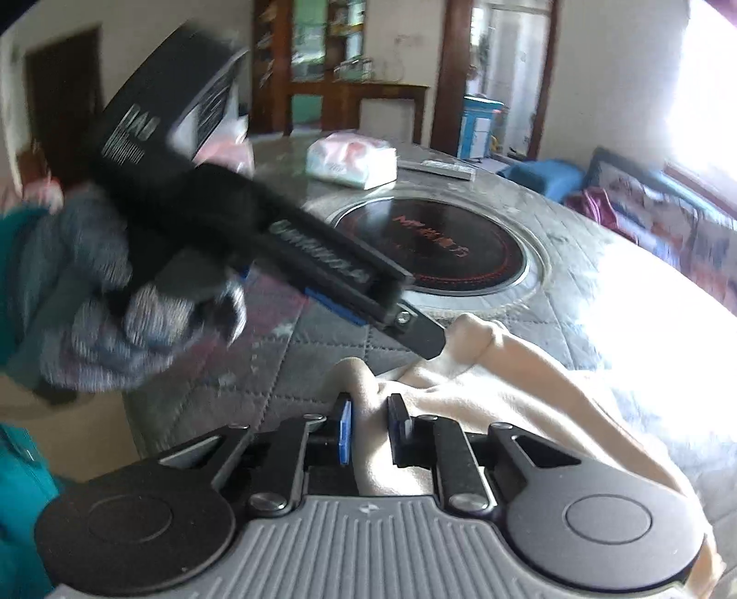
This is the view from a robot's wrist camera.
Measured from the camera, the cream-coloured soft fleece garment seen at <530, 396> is 20.2 cm away.
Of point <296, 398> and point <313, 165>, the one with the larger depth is point <313, 165>.
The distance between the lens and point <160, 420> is 18.6 cm.
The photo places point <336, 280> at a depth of 12.0 cm.
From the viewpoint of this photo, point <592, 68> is 119.4 cm away.
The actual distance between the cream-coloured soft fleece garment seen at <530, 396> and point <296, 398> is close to 15.2 cm.
